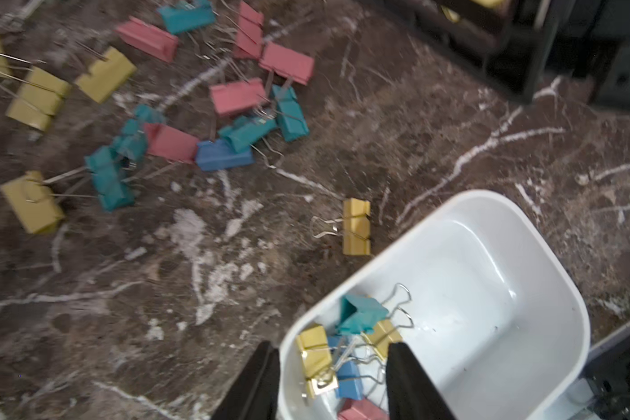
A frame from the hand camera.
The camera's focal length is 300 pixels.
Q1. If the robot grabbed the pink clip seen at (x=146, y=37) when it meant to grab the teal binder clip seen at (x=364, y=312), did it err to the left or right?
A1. left

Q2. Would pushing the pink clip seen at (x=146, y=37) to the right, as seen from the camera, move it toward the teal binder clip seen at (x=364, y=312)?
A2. yes

